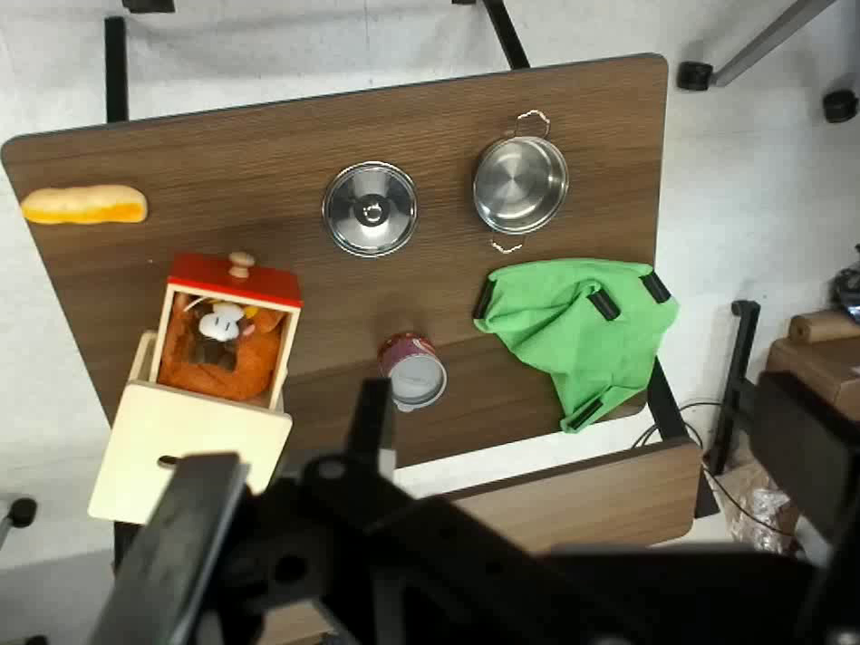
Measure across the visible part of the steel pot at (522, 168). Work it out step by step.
Physical size ≈ 10.2 cm
Edges: (486, 148), (553, 215)
Apparent size = √((553 − 486)² + (215 − 148)²) = 95 px
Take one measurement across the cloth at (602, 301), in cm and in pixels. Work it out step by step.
Physical size ≈ 17.9 cm
Edges: (528, 364), (646, 264)
Apparent size = √((646 − 528)² + (364 − 264)²) = 155 px
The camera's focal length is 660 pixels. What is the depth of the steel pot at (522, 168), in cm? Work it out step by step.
Depth = focal length × physical size ÷ apparent size = 660 × 10.2 ÷ 95 = 70.9 cm
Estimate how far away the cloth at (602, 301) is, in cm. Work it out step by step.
Depth = focal length × physical size ÷ apparent size = 660 × 17.9 ÷ 155 = 76.2 cm
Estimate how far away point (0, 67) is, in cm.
114.3
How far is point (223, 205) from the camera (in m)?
0.64
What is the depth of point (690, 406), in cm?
182.2
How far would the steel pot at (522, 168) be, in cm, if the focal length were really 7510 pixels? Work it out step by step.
Depth = focal length × physical size ÷ apparent size = 7510 × 10.2 ÷ 95 = 806.3 cm
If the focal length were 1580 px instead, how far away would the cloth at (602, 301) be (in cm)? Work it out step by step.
Depth = focal length × physical size ÷ apparent size = 1580 × 17.9 ÷ 155 = 182.5 cm
